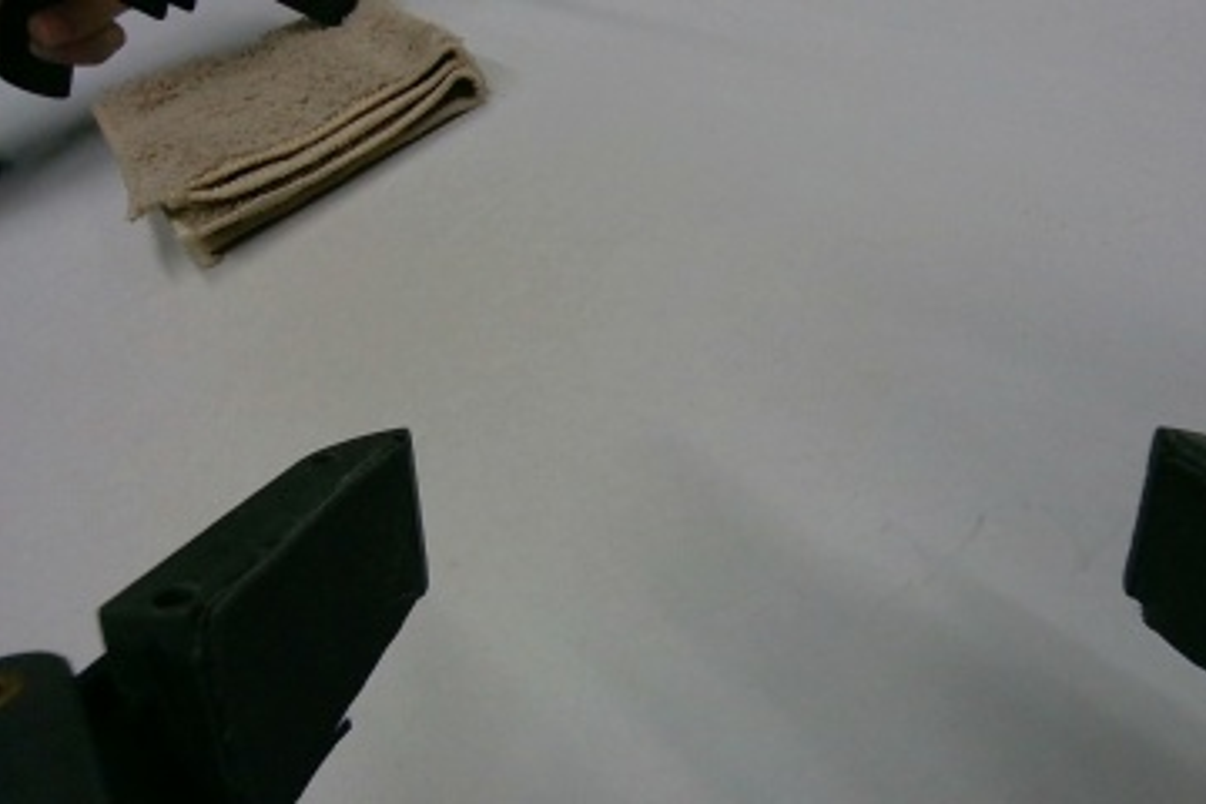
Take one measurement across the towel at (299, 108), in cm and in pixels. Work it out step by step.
Real size ~ 12.6 cm
Endpoints: (130, 193), (448, 34)
Size in the image = sqrt((448 - 130)**2 + (193 - 34)**2) = 356 px
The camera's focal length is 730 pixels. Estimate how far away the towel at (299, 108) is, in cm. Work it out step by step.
Distance = focal length * real size / size in the image = 730 * 12.6 / 356 = 25.8 cm
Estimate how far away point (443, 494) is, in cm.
16.8
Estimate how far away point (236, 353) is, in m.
0.216
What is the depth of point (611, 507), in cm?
15.7
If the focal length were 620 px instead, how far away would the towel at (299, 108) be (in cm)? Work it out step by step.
Distance = focal length * real size / size in the image = 620 * 12.6 / 356 = 21.9 cm
